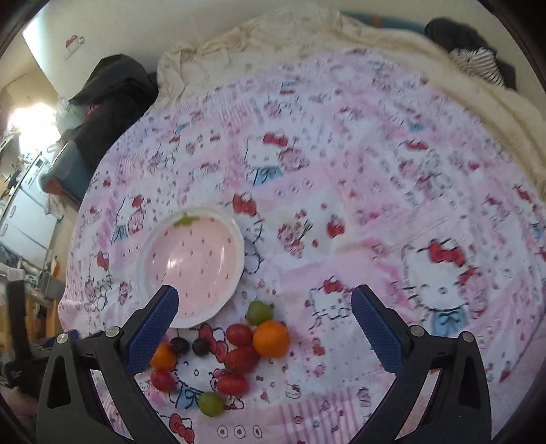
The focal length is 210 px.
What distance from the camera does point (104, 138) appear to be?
23.86 inches

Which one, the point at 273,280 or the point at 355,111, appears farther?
the point at 355,111

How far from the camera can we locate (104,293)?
0.321 metres

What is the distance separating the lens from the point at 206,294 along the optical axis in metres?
0.286

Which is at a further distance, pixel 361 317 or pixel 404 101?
pixel 404 101

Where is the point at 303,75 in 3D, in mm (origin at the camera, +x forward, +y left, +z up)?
(536, -124, 484)

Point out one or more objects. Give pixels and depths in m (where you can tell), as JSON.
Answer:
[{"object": "sheet", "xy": [375, 170], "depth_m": 0.283}, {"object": "strawberry", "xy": [241, 357], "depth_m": 0.199}, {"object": "cream blanket", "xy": [392, 38]}, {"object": "pink strawberry-pattern plate", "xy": [235, 235], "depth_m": 0.300}]

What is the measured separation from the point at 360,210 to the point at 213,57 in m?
1.246

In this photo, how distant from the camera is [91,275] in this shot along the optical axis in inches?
13.12

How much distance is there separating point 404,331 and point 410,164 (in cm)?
30.8

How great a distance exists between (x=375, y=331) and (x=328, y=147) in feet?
1.069

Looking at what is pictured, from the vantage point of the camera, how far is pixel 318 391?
16.7cm

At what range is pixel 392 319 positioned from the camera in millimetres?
71

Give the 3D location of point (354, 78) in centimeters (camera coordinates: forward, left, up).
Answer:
(45.5, -26.0, 43.0)

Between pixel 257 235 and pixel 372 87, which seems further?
pixel 372 87

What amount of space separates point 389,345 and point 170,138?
633 mm

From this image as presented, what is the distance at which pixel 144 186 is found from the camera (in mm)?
440

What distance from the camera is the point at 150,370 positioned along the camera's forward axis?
0.225 m
